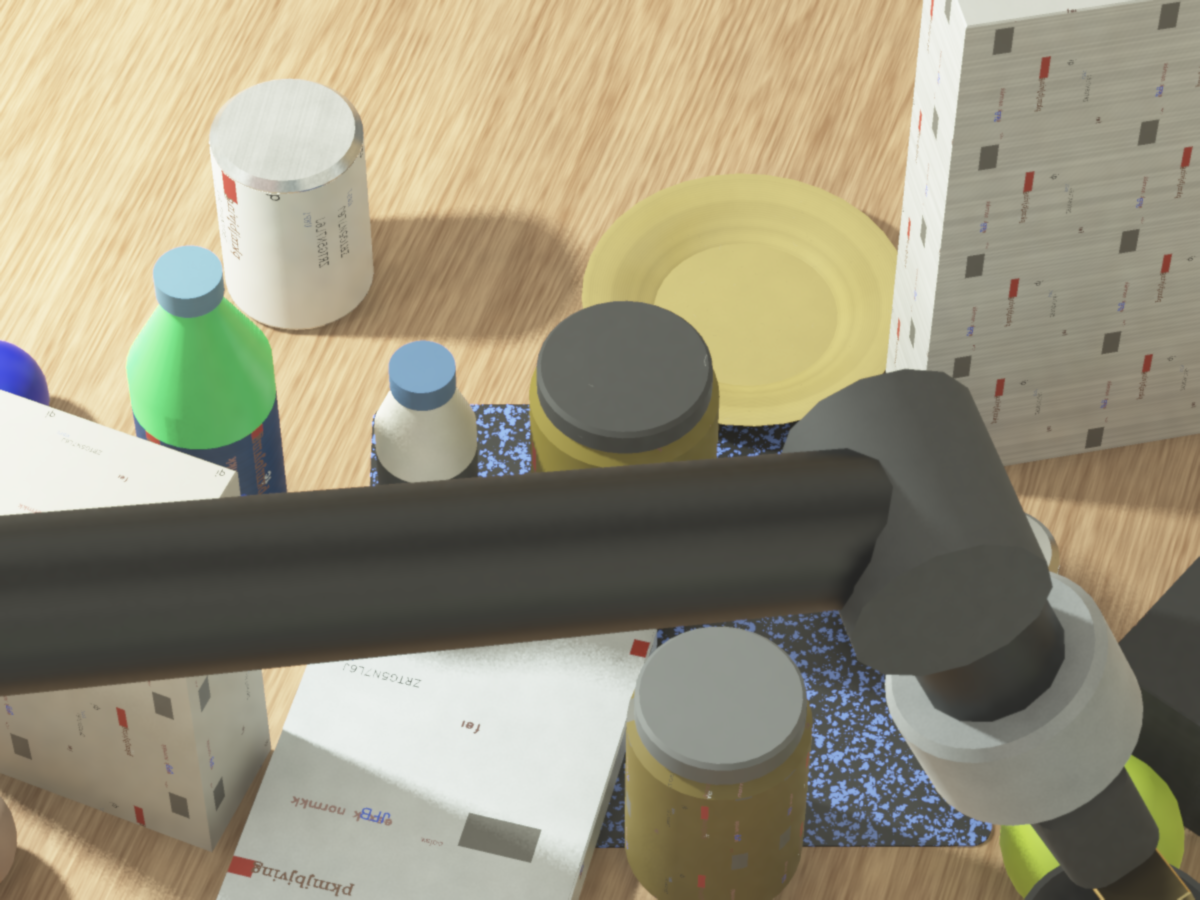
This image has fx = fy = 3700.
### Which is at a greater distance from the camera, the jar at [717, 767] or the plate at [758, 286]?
The plate.

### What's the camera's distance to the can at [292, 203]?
5.8 ft.

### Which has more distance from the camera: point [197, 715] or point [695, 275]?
Point [695, 275].

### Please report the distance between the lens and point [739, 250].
6.1 ft.

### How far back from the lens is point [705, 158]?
6.3 ft.

